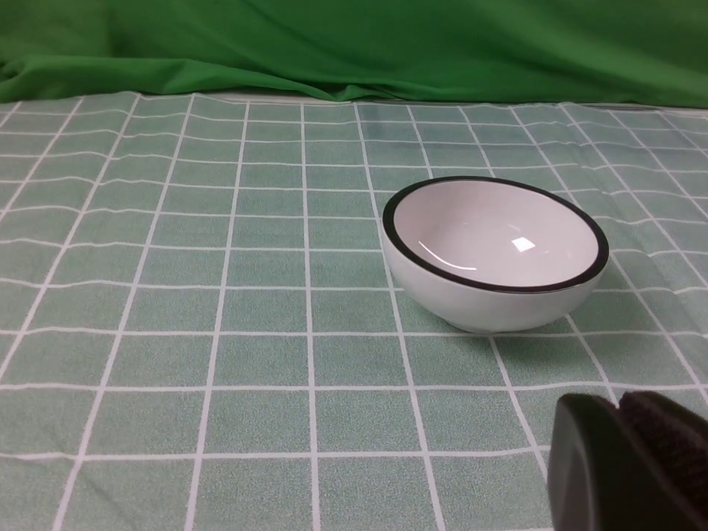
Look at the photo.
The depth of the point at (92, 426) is 11.4 inches.
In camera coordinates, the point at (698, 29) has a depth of 24.9 inches.
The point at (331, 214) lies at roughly 17.6 inches from the camera.
